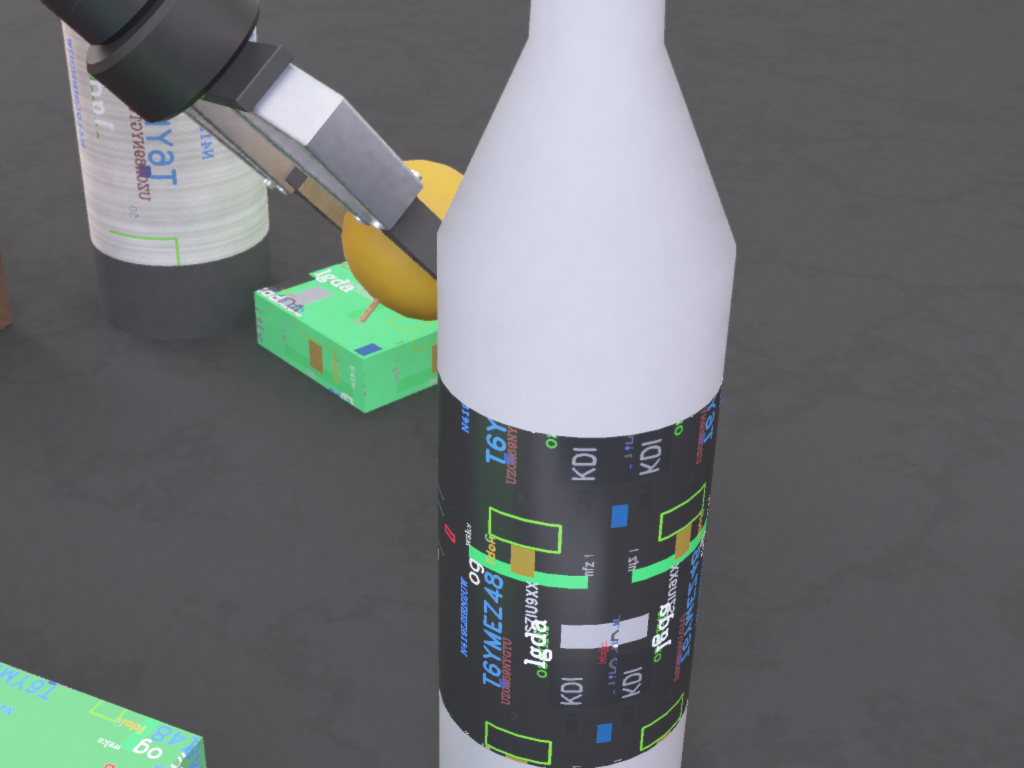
[INFO] the box at [344, 344] camera range: 64.4 centimetres
[INFO] depth of the spot at pixel [917, 79]: 109.7 centimetres
[INFO] distance camera to the spot at pixel [438, 332]: 37.1 centimetres
